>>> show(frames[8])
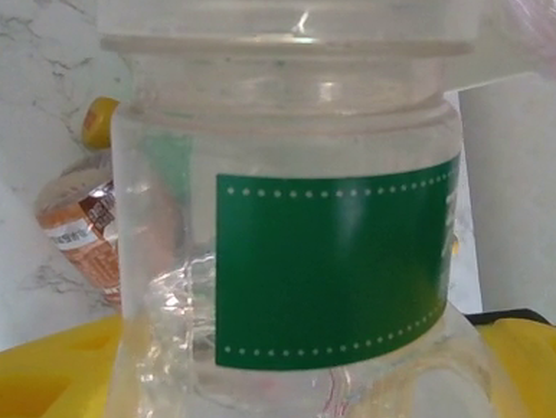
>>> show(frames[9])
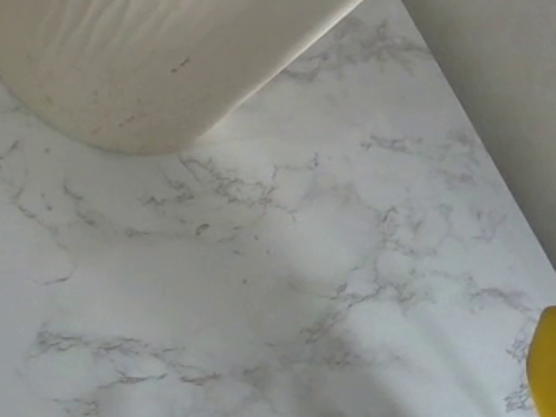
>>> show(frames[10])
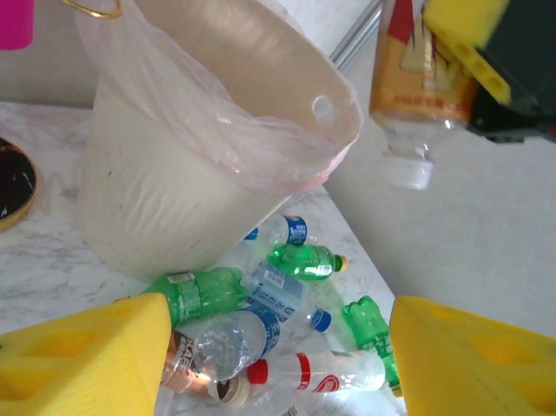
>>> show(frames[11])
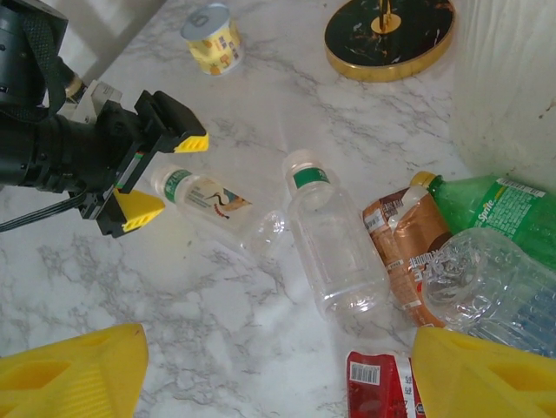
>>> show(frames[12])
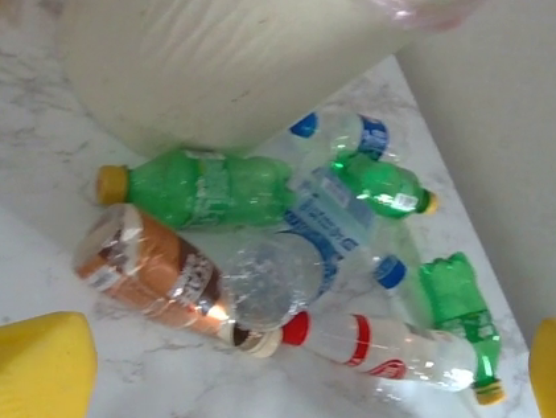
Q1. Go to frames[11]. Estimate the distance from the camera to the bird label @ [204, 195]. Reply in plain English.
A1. From where the picture was taken, the bird label @ [204, 195] is about 32.8 cm away.

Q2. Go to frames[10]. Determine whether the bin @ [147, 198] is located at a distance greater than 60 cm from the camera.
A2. no

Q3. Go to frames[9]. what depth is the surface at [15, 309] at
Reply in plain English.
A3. The surface at [15, 309] has a depth from the camera of 38.3 cm.

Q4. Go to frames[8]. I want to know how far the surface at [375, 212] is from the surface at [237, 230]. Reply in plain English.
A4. The distance of the surface at [375, 212] from the surface at [237, 230] is about 1.8 cm.

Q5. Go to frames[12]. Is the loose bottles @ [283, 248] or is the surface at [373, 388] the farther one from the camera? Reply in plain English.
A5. Seen from the camera, of the loose bottles @ [283, 248] and the surface at [373, 388] the further one is the surface at [373, 388].

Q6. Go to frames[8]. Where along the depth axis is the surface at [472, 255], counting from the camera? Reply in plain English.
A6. The surface at [472, 255] lies at roughly 71.2 cm from the camera.

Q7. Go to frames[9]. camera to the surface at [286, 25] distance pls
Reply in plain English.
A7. The estimated depth of the surface at [286, 25] from the camera is 34.8 cm.

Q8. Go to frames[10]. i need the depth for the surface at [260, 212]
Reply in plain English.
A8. Seen from the camera, the surface at [260, 212] lies at a depth of 35.5 cm.

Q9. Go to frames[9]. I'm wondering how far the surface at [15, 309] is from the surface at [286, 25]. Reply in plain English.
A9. Going straight from the surface at [286, 25] to the surface at [15, 309] covers 23.0 cm.

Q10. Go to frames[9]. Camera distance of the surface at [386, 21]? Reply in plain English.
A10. Measured from the camera, the surface at [386, 21] is 77.5 cm away.

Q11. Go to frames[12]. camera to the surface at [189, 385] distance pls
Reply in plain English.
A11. Seen from the camera, the surface at [189, 385] lies at a depth of 38.8 cm.

